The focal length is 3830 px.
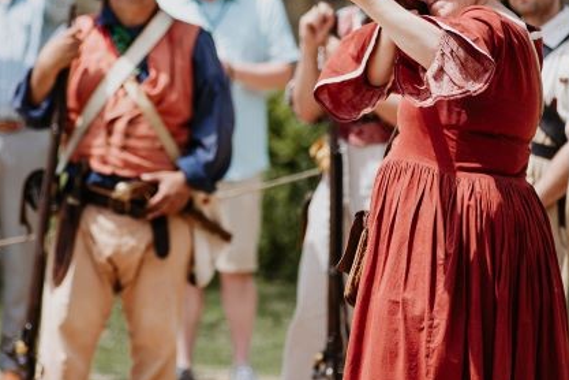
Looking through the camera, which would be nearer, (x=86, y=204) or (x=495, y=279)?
(x=495, y=279)

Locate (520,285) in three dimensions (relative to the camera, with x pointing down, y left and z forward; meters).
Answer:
(0.27, -0.67, 10.89)

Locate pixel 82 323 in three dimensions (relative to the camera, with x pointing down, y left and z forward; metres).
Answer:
(0.54, 0.83, 15.67)

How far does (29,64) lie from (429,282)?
35.4 ft

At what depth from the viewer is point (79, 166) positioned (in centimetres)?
1586

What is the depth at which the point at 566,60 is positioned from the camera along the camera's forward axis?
14.9 metres

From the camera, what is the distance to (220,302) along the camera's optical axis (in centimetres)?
2820

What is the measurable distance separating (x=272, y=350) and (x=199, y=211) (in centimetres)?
794

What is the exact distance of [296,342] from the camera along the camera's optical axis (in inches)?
646

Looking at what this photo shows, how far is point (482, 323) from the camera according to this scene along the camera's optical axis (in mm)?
10726

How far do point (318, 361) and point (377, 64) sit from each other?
4870mm

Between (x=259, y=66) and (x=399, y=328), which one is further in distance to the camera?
(x=259, y=66)

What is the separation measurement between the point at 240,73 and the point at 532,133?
9.25m

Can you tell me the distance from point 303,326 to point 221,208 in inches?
189

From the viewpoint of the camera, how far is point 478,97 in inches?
424

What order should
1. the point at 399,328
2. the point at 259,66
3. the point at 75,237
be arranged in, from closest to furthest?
the point at 399,328 < the point at 75,237 < the point at 259,66

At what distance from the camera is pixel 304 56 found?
15.1 meters

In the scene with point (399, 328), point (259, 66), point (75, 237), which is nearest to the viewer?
point (399, 328)

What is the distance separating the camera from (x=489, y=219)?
35.6 feet

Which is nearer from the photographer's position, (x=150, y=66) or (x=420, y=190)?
(x=420, y=190)

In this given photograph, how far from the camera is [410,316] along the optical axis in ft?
35.3

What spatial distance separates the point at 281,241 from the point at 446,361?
19.0 metres

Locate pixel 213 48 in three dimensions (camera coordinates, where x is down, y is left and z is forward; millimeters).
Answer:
(-598, 300, 16193)
